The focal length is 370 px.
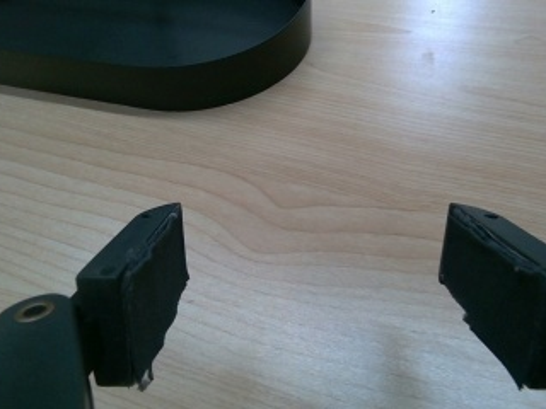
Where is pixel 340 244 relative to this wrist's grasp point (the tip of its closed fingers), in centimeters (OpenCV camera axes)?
(1.7, 1.0, 4.4)

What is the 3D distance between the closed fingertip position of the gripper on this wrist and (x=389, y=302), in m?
0.053

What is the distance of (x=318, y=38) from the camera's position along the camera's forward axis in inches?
9.72

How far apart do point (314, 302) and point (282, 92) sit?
12.8 centimetres

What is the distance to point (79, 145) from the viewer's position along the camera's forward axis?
0.207 m

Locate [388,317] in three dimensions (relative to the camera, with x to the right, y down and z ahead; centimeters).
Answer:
(4.3, 4.2, 13.6)

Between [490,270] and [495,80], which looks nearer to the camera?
[490,270]

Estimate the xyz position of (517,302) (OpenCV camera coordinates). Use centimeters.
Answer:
(4.7, 1.9, 7.0)

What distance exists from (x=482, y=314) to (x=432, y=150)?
0.383 feet

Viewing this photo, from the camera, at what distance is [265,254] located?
156mm

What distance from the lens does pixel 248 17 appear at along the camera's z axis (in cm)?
26.8

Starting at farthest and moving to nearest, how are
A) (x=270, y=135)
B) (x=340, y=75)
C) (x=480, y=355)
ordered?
(x=340, y=75) > (x=270, y=135) > (x=480, y=355)

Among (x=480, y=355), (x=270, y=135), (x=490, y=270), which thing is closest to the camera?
(x=490, y=270)

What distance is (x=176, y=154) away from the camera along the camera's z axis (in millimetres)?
196

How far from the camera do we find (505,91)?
20.0cm

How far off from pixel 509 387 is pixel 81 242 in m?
0.177

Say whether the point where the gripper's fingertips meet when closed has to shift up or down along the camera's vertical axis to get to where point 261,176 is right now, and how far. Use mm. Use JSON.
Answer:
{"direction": "up", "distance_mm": 20}

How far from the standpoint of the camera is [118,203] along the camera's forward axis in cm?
18.0

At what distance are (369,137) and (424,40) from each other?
3.80 inches

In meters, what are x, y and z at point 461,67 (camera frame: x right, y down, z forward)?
(0.112, -0.081, 0.216)

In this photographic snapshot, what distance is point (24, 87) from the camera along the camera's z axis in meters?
0.244

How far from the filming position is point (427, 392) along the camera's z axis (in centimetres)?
12.1

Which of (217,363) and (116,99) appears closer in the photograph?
(217,363)

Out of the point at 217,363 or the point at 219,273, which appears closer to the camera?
the point at 217,363

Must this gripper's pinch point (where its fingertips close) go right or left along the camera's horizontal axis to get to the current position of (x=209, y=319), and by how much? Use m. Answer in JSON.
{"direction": "left", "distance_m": 0.036}

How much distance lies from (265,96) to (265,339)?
139 mm

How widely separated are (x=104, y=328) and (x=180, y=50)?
0.744 ft
